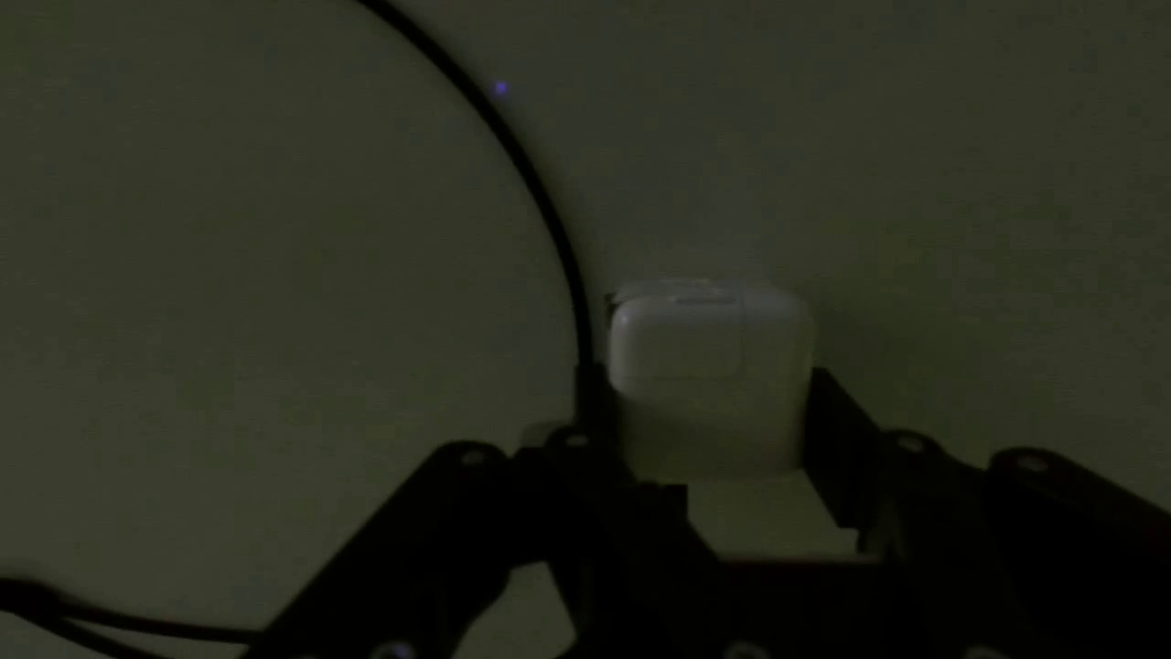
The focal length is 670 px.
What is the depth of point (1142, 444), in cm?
20.1
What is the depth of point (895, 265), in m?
0.181
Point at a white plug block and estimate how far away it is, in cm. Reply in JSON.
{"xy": [709, 337], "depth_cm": 14.4}
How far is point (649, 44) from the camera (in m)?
0.161
